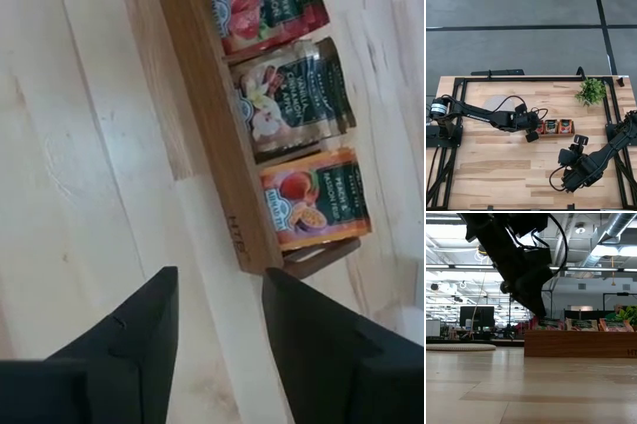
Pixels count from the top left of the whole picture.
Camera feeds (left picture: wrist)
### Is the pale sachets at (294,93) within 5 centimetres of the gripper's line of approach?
No.

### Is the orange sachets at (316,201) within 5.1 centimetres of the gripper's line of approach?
No.

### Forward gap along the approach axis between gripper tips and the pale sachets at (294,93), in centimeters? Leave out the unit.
17.9

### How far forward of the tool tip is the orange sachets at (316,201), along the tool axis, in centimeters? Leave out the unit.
16.8

